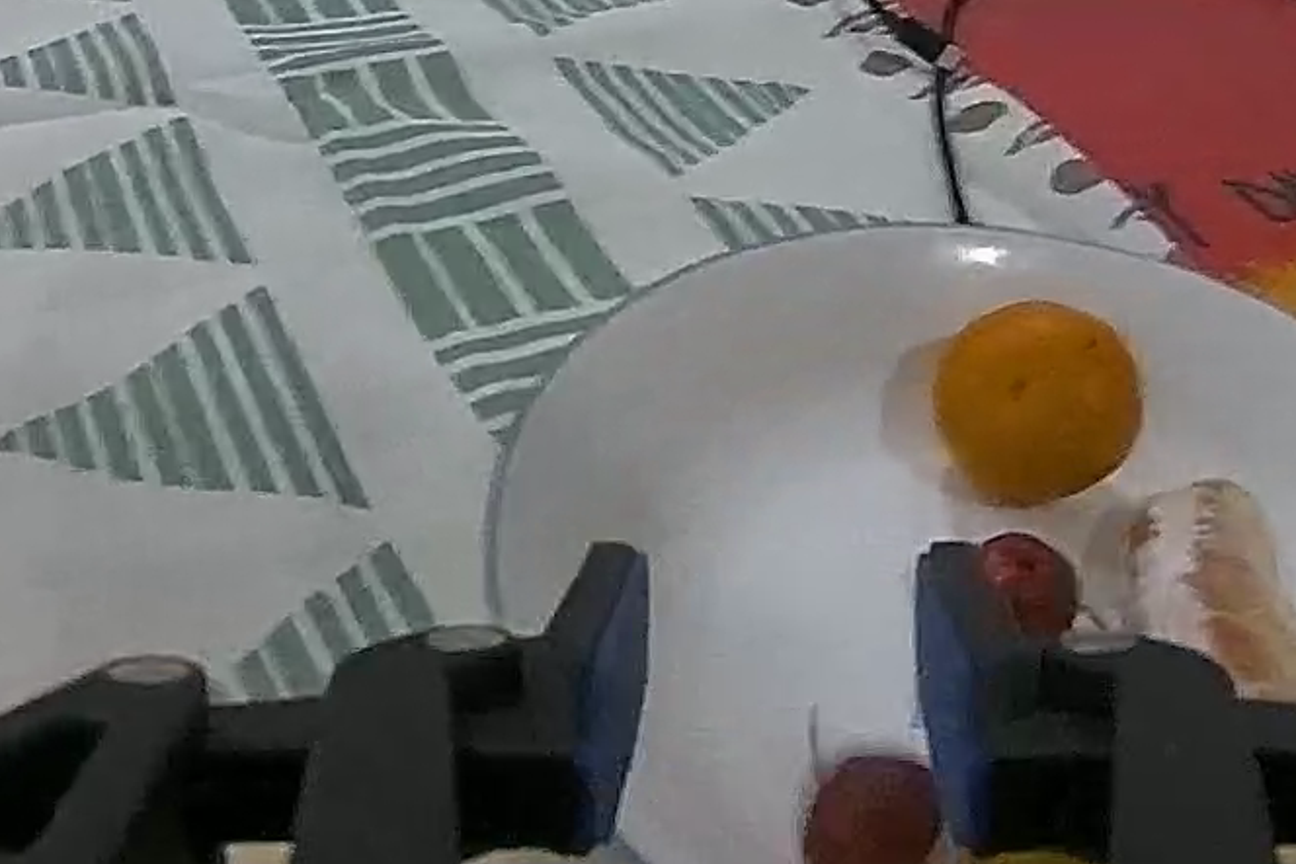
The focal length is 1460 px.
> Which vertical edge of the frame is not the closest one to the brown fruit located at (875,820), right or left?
left
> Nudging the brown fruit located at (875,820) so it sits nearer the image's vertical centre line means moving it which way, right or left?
left
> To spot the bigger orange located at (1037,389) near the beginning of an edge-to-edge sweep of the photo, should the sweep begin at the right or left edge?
right
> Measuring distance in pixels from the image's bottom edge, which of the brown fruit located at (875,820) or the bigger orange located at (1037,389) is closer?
the brown fruit
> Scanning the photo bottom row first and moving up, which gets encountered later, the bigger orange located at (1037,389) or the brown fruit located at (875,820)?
the bigger orange
